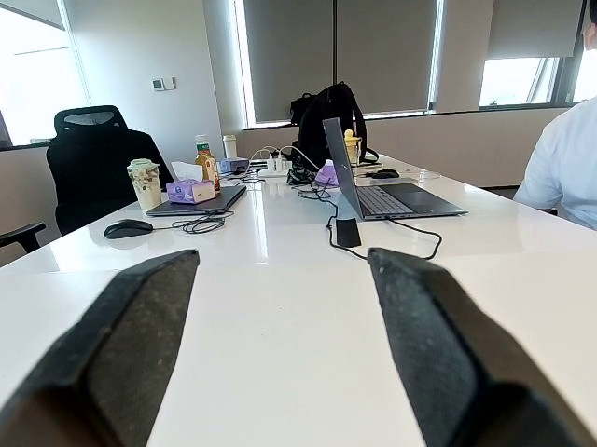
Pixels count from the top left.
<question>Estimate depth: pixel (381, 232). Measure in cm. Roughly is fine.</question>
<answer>About 60 cm.</answer>
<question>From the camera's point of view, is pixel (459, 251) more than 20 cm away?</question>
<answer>Yep.</answer>
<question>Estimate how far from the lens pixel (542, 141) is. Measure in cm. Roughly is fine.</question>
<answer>About 74 cm.</answer>
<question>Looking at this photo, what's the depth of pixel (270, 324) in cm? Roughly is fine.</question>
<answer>About 35 cm.</answer>
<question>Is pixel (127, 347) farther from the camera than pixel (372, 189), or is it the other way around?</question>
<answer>Pixel (372, 189).</answer>
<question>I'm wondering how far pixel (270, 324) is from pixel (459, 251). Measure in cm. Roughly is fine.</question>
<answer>About 36 cm.</answer>
